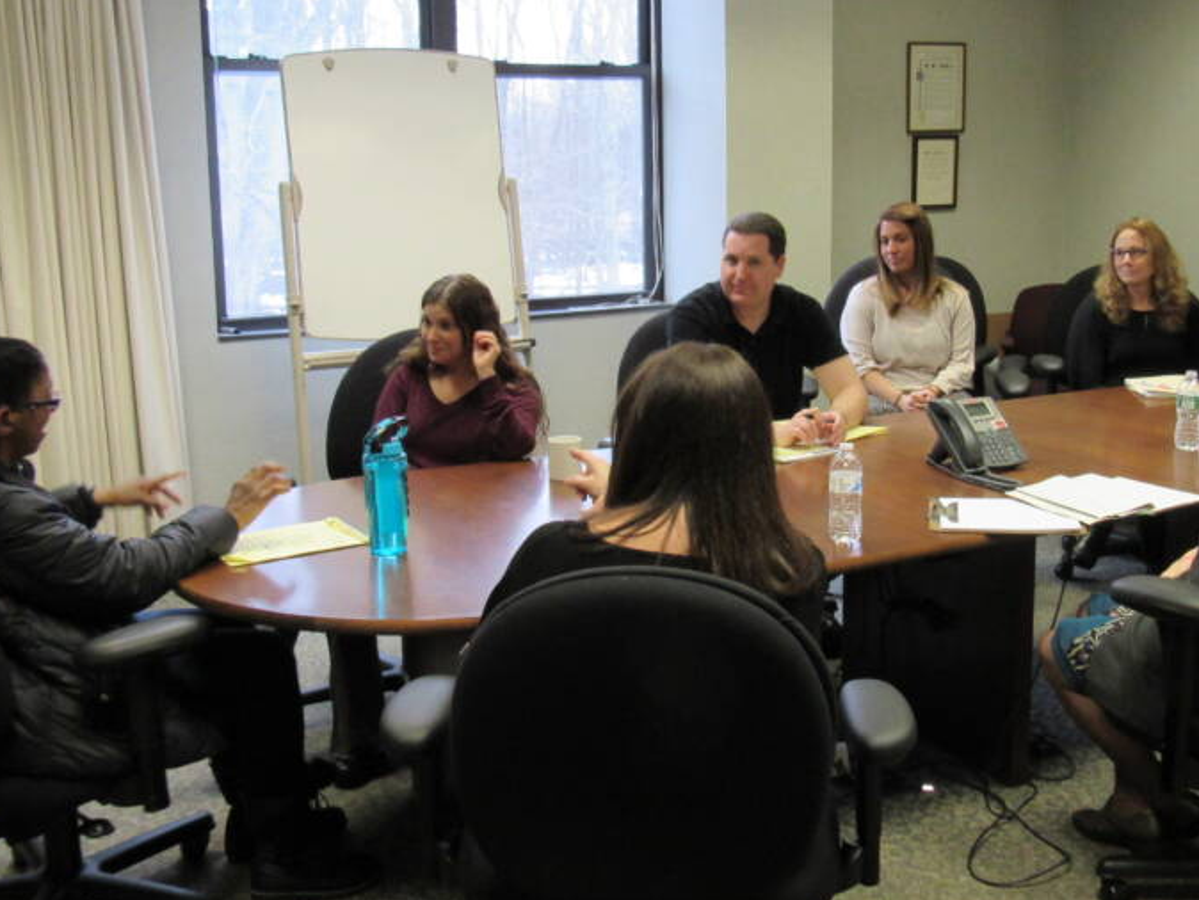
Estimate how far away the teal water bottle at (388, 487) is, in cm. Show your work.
Edge pixels: (386, 418), (386, 559)
Physical size across the view ≈ 25.3 cm
Size in the image = 559 − 418 = 141 px
Focal length ≈ 1400 px
Distance = focal length × physical size ÷ size in the image = 1400 × 25.3 ÷ 141 = 251.2 cm
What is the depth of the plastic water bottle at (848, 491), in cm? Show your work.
Edge pixels: (846, 441), (846, 551)
Physical size across the view ≈ 21.3 cm
Size in the image = 551 − 441 = 110 px
Distance = focal length × physical size ÷ size in the image = 1400 × 21.3 ÷ 110 = 271.1 cm
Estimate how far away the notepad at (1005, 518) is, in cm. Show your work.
Edge pixels: (928, 522), (1082, 525)
Physical size across the view ≈ 29.9 cm
Size in the image = √((1082 − 928)² + (525 − 522)²) = 154 px
Distance = focal length × physical size ÷ size in the image = 1400 × 29.9 ÷ 154 = 271.8 cm
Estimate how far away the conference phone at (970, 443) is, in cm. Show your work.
Edge pixels: (929, 453), (1025, 453)
Physical size across the view ≈ 21.5 cm
Size in the image = 1025 − 929 = 96 px
Distance = focal length × physical size ÷ size in the image = 1400 × 21.5 ÷ 96 = 313.5 cm
